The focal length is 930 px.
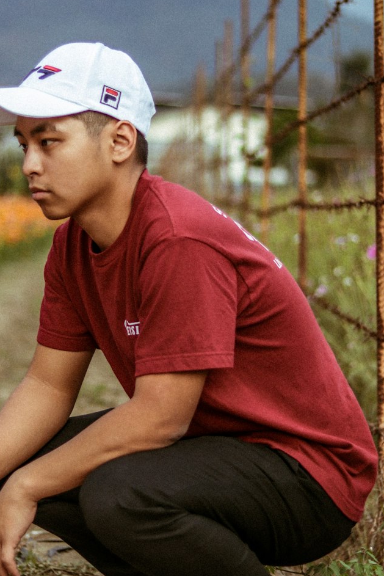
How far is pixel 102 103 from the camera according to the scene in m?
1.78

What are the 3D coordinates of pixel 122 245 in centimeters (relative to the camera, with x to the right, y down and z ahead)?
(-14, -8, 181)

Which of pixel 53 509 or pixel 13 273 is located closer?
pixel 53 509

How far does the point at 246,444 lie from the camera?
1.80 metres

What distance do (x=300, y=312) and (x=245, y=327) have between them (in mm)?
130

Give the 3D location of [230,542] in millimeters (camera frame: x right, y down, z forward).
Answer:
(71, 471, 1734)

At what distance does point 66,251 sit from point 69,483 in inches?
20.2

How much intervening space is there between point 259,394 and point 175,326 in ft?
0.88

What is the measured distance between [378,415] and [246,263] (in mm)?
905

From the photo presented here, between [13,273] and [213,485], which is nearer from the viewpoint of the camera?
[213,485]

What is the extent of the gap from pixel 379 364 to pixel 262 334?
2.53 feet

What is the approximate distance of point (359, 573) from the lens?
6.59ft

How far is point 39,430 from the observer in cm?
205

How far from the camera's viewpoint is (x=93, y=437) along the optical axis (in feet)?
5.68

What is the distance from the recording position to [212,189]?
1075 cm

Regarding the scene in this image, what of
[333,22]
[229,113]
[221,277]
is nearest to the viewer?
[221,277]

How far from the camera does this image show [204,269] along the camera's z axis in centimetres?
166

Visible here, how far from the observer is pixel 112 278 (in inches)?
72.7

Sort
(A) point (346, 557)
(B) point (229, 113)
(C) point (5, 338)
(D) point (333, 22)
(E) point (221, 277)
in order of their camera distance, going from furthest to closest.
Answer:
(B) point (229, 113) → (C) point (5, 338) → (D) point (333, 22) → (A) point (346, 557) → (E) point (221, 277)

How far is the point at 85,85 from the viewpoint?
177cm

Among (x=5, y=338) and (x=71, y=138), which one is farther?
(x=5, y=338)

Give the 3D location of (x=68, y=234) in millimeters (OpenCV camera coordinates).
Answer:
(-270, -116, 2035)

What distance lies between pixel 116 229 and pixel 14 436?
1.72ft
